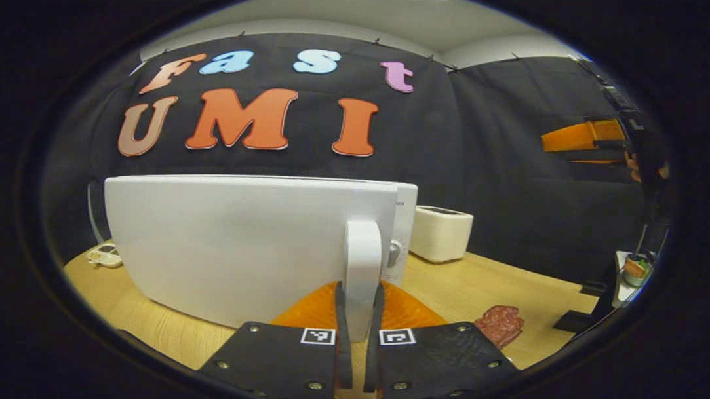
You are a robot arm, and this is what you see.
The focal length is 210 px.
The z-distance from the camera to pixel (294,351) is 5.4 cm.
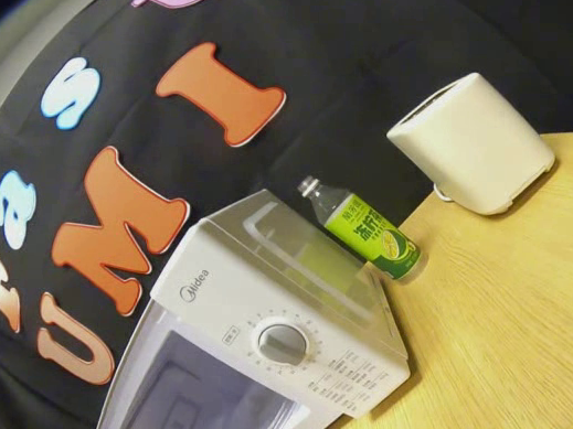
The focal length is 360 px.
The z-distance from the camera to pixel (328,172) is 70.8 cm.
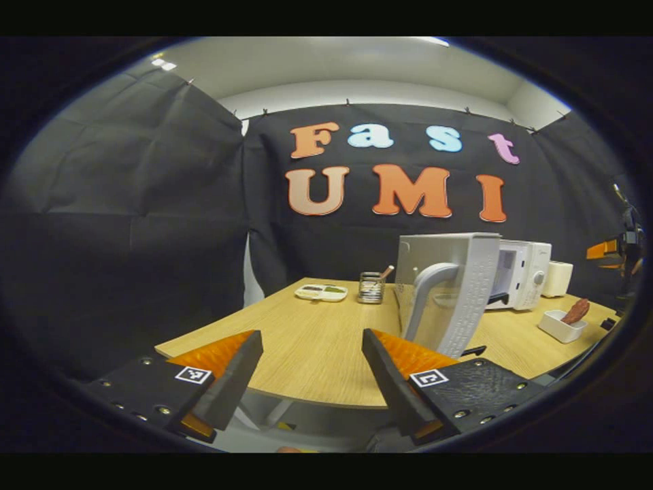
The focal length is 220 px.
The z-distance from the camera to pixel (322,379) is 26.3 cm.
